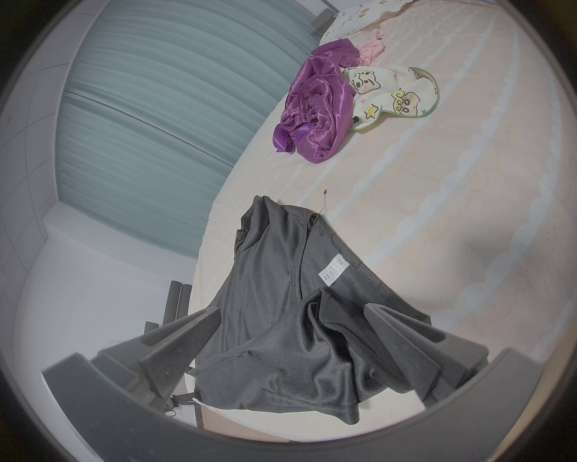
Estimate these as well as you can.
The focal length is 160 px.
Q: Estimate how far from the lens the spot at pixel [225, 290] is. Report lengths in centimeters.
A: Approximately 34.6 cm.
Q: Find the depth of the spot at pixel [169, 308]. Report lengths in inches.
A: Approximately 61.4 in.
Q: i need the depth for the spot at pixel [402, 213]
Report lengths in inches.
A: Approximately 4.9 in.
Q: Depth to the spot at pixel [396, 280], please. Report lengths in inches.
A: Approximately 4.3 in.
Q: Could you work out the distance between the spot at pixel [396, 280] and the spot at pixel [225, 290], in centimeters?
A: Approximately 35.3 cm.
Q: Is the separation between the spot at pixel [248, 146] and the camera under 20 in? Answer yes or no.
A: No.
